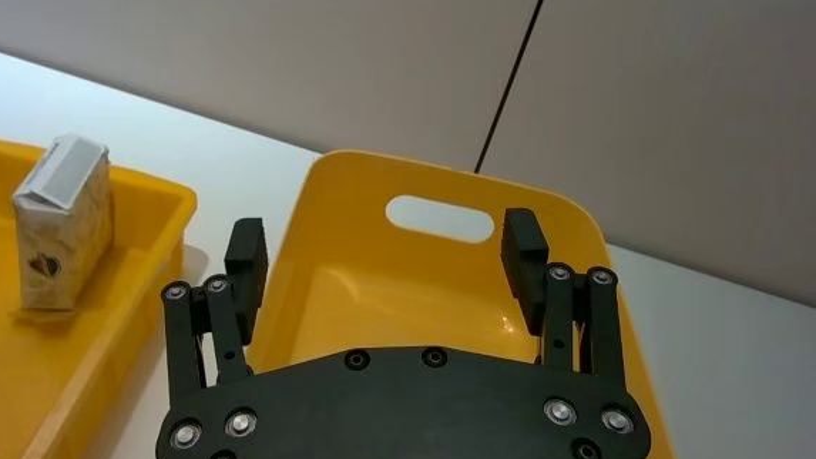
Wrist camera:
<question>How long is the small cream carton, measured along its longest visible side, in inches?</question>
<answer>4.6</answer>
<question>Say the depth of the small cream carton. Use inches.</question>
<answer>12.7</answer>
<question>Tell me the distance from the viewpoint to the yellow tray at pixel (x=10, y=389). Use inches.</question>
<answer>13.0</answer>
